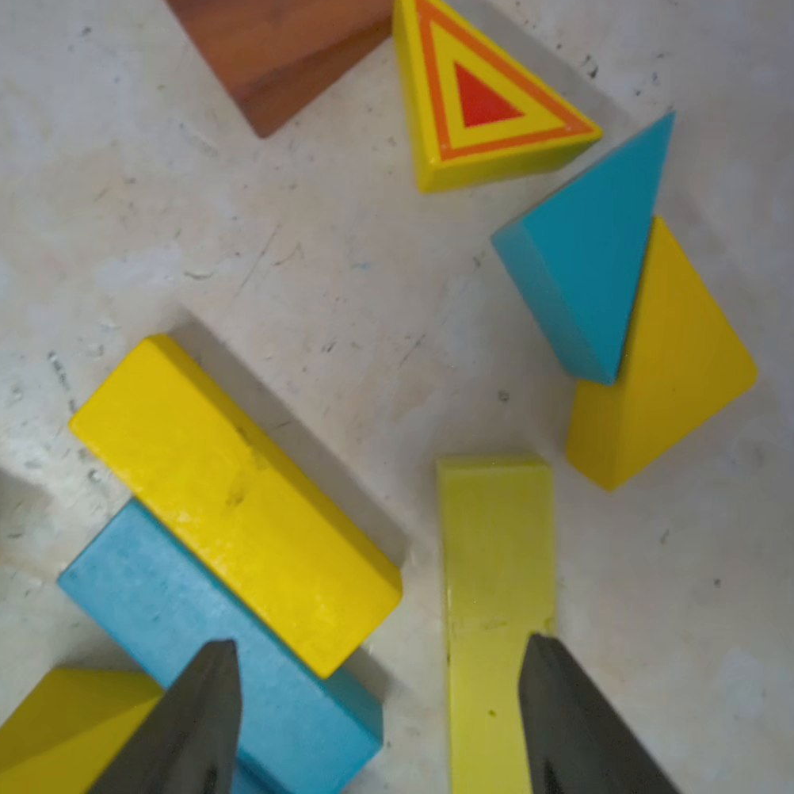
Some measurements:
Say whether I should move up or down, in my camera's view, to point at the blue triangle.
Up.

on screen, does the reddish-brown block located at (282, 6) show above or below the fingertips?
Above.

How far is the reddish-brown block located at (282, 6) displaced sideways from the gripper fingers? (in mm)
25 mm to the left.

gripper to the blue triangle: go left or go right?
Right.

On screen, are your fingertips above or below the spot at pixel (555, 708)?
Above.

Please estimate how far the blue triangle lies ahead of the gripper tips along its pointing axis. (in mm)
~51 mm.

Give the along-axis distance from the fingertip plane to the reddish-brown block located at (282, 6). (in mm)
~77 mm.

